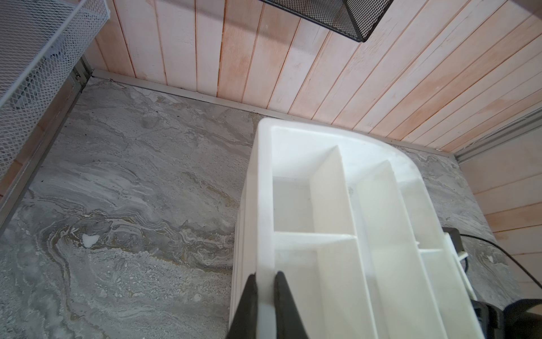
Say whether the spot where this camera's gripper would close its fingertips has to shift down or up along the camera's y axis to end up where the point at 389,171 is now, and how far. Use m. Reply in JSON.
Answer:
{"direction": "up", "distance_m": 0.052}

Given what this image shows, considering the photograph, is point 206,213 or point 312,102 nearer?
point 206,213

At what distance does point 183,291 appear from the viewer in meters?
0.288

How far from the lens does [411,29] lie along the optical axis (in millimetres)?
374

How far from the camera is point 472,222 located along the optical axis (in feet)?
1.809

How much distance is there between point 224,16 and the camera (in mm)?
352

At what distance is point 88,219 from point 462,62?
788 millimetres

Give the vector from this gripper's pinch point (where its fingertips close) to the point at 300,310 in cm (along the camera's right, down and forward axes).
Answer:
(2.8, 5.6, 6.2)

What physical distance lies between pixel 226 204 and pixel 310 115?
34.8 cm

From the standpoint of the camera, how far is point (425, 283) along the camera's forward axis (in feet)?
0.448

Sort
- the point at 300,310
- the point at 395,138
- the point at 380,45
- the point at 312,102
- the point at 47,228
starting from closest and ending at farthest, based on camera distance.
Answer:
the point at 300,310 → the point at 47,228 → the point at 380,45 → the point at 312,102 → the point at 395,138

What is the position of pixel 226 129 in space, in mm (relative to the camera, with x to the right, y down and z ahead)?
(-92, -94, 435)

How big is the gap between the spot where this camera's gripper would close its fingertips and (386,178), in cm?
14.0

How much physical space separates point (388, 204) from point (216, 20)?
403 millimetres

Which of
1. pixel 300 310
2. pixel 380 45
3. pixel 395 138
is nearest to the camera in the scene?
pixel 300 310

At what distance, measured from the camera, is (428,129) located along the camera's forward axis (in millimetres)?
602

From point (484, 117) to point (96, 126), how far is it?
990 millimetres

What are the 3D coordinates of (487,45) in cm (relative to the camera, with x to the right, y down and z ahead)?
(46.6, -25.2, 39.9)

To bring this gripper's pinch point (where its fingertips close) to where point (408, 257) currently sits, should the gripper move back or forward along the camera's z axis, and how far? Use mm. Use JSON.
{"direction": "forward", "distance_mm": 53}

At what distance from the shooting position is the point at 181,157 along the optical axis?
0.377 meters

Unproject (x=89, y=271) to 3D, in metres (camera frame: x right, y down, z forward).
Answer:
(-0.248, 0.130, 0.267)

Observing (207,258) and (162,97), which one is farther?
(162,97)

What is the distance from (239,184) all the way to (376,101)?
425mm

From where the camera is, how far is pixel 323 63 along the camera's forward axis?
0.427 meters

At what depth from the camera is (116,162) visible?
33.8cm

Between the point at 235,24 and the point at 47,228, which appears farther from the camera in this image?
the point at 235,24

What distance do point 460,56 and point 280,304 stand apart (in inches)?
24.28
